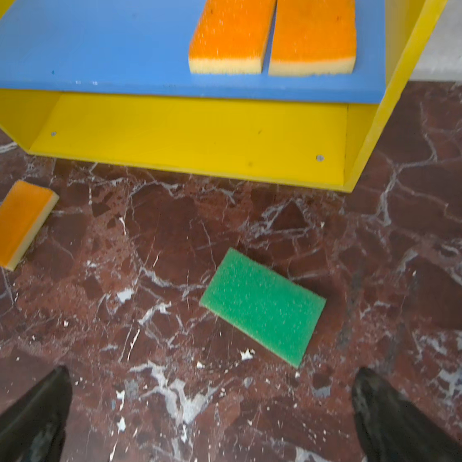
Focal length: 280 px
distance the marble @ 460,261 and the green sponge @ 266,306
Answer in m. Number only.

0.212

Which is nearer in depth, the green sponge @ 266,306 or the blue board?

green sponge

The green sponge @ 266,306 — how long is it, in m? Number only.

0.112

